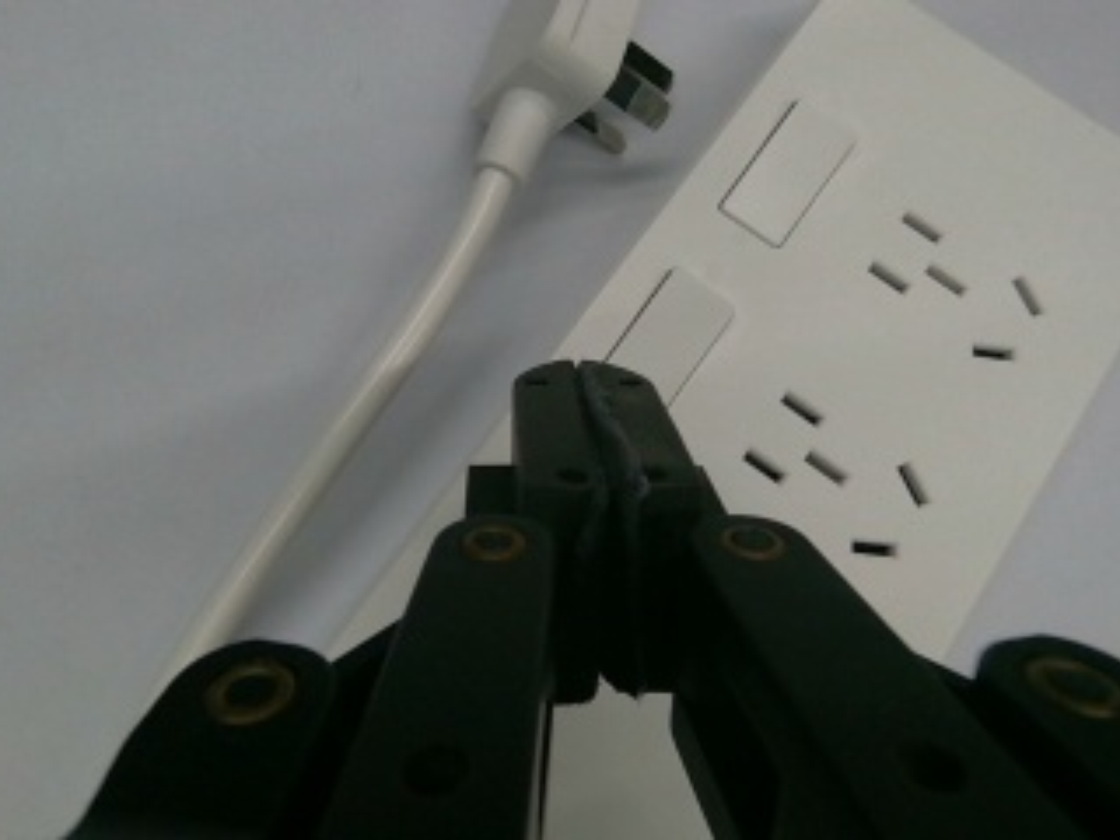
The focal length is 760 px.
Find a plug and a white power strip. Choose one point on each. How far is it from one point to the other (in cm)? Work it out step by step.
Plug: at (568, 61), depth ~ 13.8 cm
White power strip: at (873, 299), depth ~ 13.9 cm
Difference across the image ~ 7.1 cm
Depth difference = 13.9 - 13.8 = 0.1 cm
Distance = sqrt(difference across the image**2 + depth difference**2) = sqrt(7.1**2 + 0.1**2) = 7.1 cm
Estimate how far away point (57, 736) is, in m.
0.142
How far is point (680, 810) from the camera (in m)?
0.121
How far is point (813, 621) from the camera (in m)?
0.064
